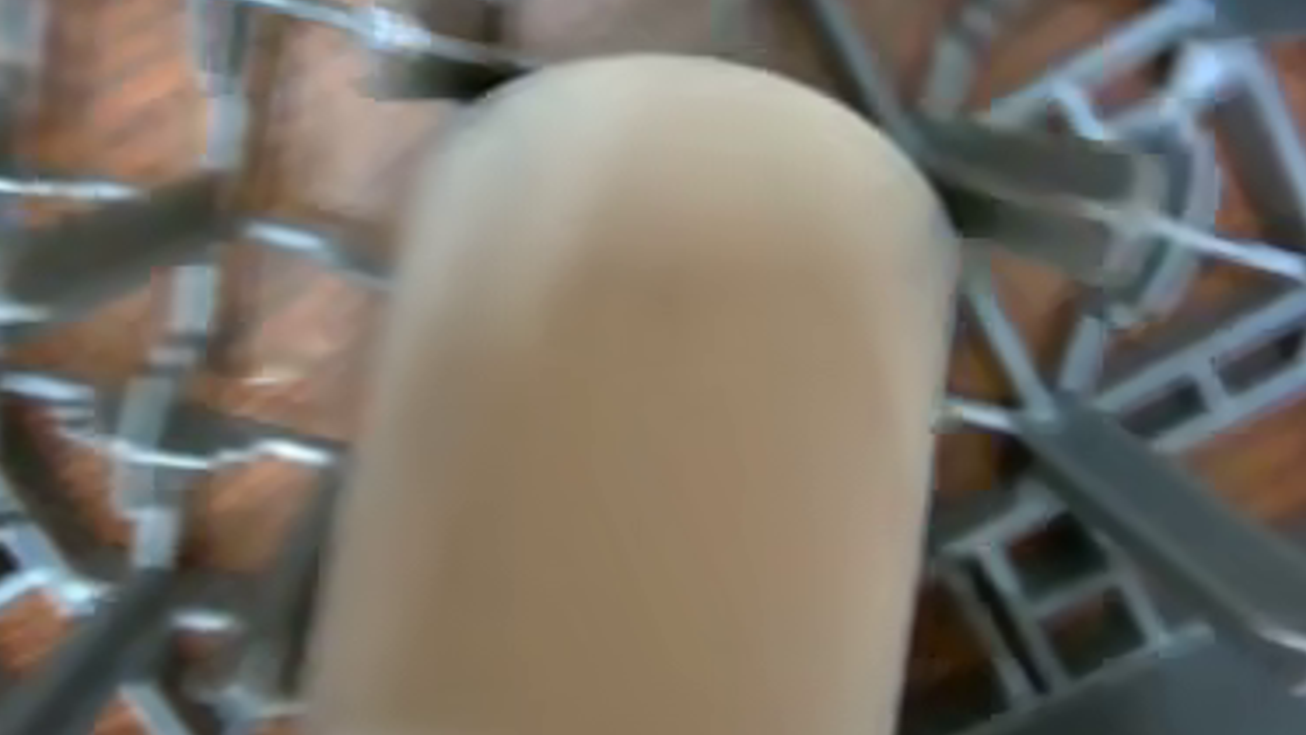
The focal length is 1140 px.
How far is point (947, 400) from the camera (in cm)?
19.3
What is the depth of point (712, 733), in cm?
9.7
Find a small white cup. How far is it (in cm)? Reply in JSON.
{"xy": [631, 502], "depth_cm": 10.5}
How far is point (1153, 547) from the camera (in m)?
0.159
